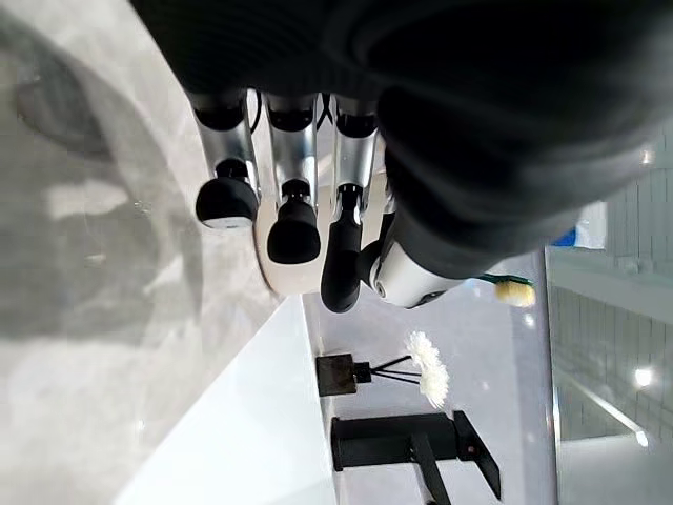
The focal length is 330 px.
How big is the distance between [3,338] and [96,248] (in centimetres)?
3.0

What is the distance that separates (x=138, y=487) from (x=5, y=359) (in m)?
0.079

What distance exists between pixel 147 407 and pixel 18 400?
4.6 centimetres

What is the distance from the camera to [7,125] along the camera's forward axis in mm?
67

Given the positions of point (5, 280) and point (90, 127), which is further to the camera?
point (90, 127)

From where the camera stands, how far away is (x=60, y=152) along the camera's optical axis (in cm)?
7.8

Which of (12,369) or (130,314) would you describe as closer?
(12,369)

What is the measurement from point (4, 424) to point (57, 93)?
0.243 feet

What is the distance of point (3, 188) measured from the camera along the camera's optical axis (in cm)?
6.6

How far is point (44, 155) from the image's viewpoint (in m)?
0.074

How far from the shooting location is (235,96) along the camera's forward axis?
9.3cm

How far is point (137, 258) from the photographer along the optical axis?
0.105 meters

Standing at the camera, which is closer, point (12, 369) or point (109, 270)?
point (12, 369)

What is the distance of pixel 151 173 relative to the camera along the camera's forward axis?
0.112 metres

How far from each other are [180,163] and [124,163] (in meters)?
0.033

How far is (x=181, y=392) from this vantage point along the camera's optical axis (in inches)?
5.24

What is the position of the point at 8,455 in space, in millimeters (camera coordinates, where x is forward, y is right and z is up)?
(66, -68, -37)

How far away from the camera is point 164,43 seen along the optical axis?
0.066 meters

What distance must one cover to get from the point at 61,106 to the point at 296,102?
0.065 meters

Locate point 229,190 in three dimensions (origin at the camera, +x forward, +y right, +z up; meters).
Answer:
(0.115, -0.040, 0.029)

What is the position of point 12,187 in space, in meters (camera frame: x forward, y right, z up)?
(0.067, -0.068, 0.017)
